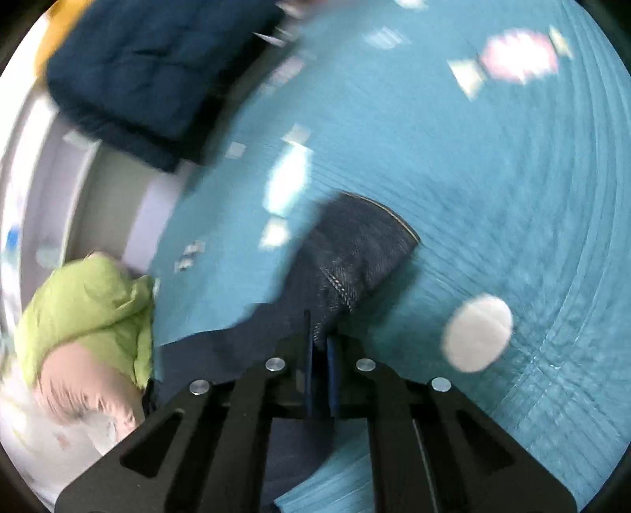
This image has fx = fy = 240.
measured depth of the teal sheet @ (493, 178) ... 11.4 cm
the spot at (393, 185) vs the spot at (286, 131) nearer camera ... the spot at (393, 185)
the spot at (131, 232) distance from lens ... 73.1 cm
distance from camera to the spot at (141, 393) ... 44.2 cm
